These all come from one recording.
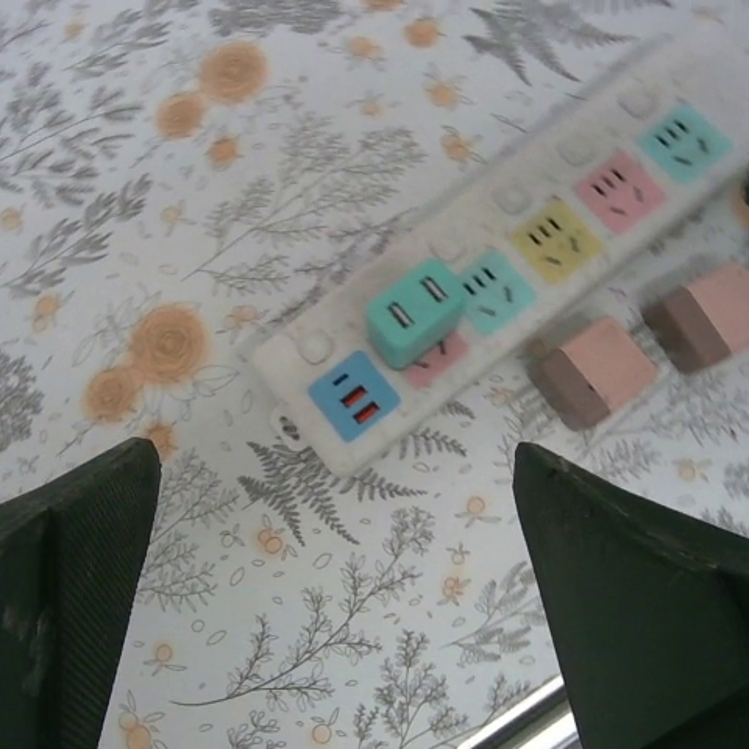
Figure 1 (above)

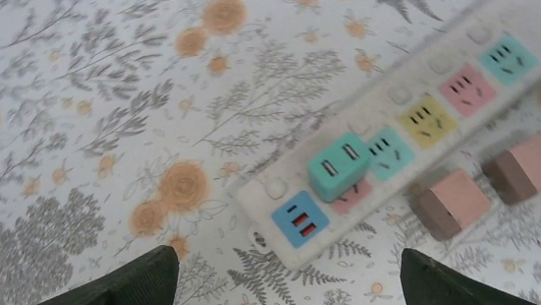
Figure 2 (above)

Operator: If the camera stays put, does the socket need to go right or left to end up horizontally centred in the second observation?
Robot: left
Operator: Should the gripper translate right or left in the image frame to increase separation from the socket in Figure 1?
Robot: left
